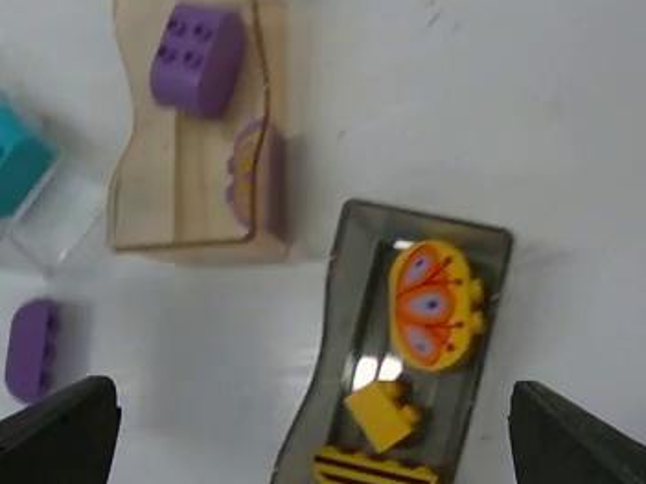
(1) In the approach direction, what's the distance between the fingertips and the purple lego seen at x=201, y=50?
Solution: 27 centimetres
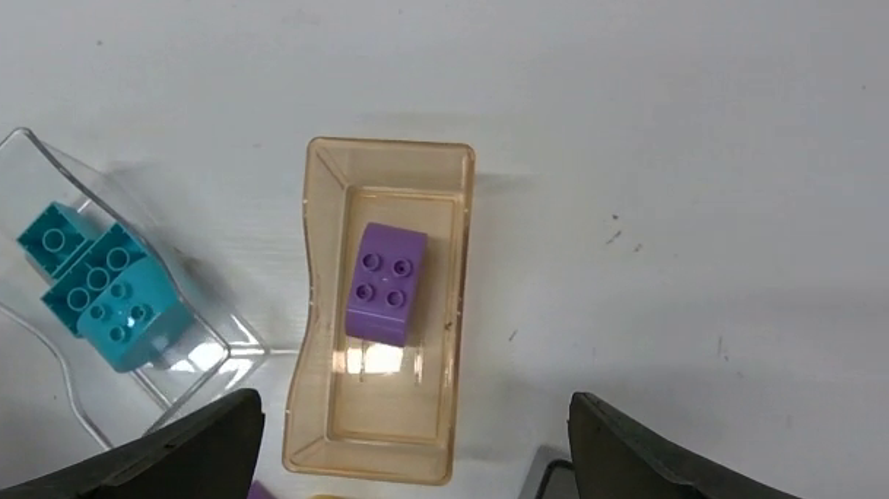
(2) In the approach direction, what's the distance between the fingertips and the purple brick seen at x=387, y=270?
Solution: 13 centimetres
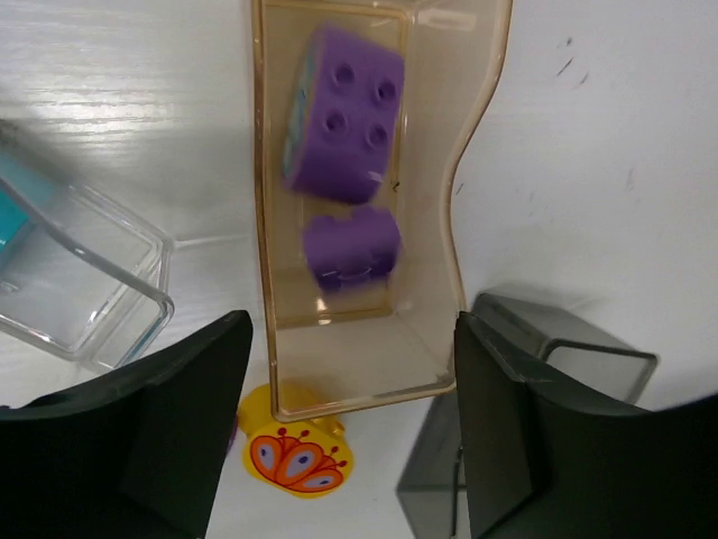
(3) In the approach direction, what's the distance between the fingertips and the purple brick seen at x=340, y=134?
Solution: 5 centimetres
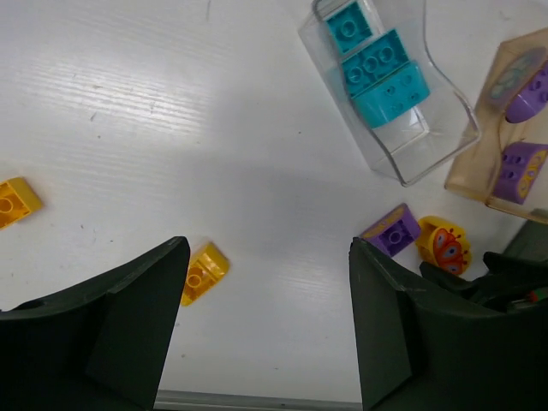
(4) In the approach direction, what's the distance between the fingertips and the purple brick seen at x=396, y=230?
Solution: 12 centimetres
